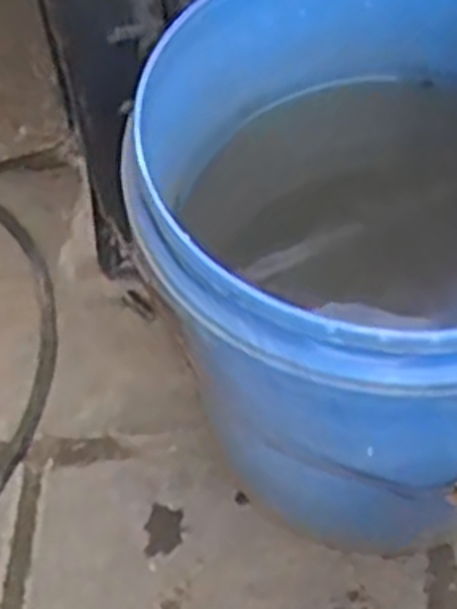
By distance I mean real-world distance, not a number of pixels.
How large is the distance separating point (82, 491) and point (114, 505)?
0.022m

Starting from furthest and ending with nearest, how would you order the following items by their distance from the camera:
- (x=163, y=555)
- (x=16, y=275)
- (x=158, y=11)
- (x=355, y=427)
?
(x=16, y=275) > (x=163, y=555) > (x=158, y=11) > (x=355, y=427)

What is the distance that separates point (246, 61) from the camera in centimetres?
59.0

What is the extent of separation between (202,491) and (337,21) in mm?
303

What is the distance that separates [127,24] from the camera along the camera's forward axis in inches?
23.40

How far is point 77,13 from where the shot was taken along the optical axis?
580 millimetres

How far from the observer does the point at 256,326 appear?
0.442 m

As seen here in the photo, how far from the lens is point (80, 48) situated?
59.9 cm

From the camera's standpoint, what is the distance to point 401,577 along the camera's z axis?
0.633 m

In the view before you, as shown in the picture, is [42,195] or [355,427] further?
[42,195]

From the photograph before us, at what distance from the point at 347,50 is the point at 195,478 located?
0.285m

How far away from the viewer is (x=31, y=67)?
779mm

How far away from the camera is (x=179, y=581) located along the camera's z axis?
645 millimetres

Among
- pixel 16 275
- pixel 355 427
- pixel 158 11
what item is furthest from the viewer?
pixel 16 275

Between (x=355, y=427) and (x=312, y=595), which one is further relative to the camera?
(x=312, y=595)

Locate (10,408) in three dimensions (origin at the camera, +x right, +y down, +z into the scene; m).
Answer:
(-0.142, 0.066, 0.717)

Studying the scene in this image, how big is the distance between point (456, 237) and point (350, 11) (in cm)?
23.5

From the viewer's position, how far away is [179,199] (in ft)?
1.922

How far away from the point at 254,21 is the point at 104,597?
13.62 inches

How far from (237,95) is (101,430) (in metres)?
0.247

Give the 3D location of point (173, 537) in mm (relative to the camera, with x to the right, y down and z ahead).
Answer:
(-32, 140, 661)

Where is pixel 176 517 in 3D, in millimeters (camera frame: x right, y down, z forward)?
(-30, 129, 668)
